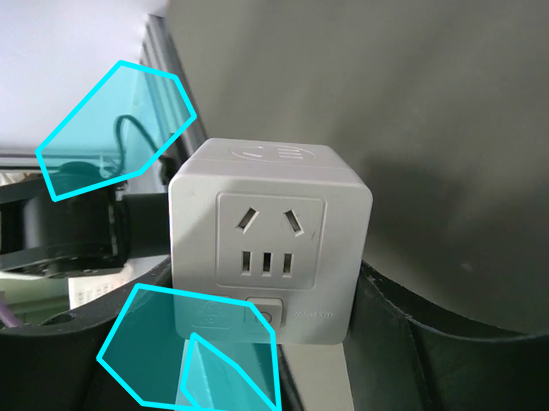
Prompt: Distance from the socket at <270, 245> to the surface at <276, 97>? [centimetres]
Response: approximately 13.8 centimetres

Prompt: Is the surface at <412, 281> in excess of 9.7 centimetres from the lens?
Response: yes

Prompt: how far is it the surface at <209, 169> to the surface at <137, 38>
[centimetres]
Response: approximately 49.1 centimetres

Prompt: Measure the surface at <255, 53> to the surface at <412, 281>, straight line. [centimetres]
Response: approximately 17.9 centimetres

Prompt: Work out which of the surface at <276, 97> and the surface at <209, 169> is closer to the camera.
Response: the surface at <209, 169>

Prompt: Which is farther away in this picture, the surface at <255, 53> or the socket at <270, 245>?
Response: the surface at <255, 53>

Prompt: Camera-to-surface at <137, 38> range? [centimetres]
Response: approximately 48.8 centimetres

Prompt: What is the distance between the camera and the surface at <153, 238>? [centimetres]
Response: approximately 30.5 centimetres

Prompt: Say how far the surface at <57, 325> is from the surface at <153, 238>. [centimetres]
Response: approximately 24.9 centimetres

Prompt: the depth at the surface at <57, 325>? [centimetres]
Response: approximately 6.6 centimetres

